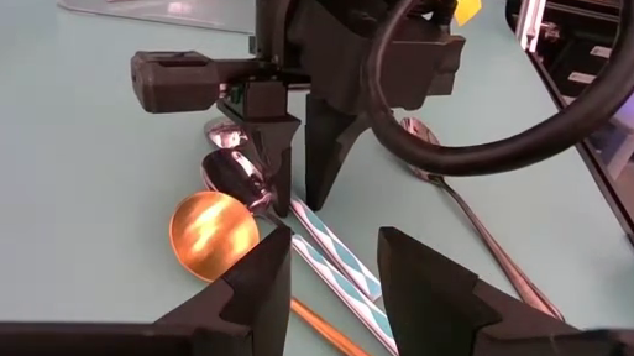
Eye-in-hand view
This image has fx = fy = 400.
Operator: To get the silver spoon located at 513,272 out of the picture by the shortest sideways route, do I slide it right or left? Format: JSON
Robot: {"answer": "right"}
Operator: To push the silver spoon located at 513,272 toward the thin handle located at 346,261, should I put my hand on the left or right side of the silver spoon located at 513,272, as seen from the camera? Format: JSON
Robot: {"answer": "right"}
Operator: To wedge a folded napkin into the gap between the thin handle located at 346,261 and the gold spoon located at 214,235, which side of the thin handle located at 346,261 should it go against, from the camera's view: left or right? Format: JSON
Robot: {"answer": "left"}
